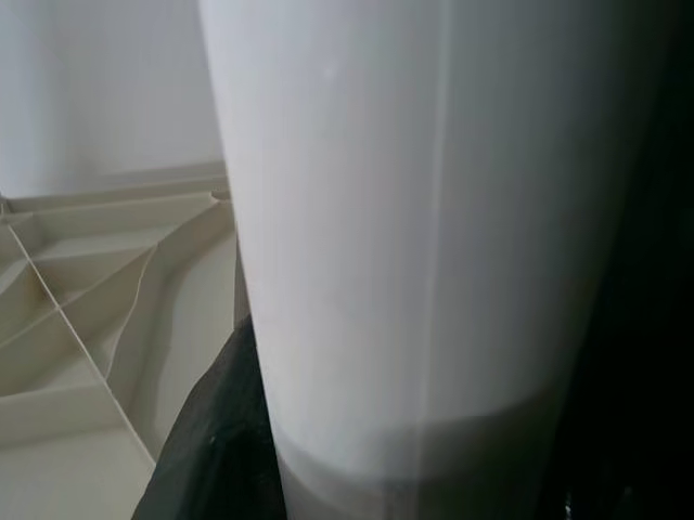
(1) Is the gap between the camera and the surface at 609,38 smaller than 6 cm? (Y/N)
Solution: Y.
